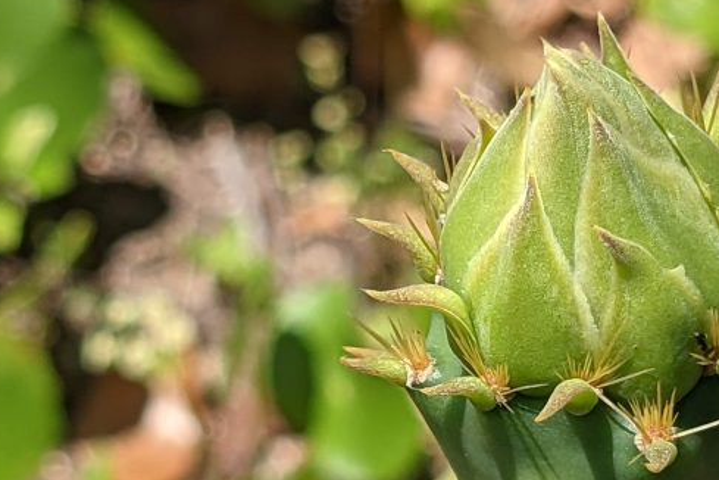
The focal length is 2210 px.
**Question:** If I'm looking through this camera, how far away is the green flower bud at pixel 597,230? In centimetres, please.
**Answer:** About 19.5 cm.

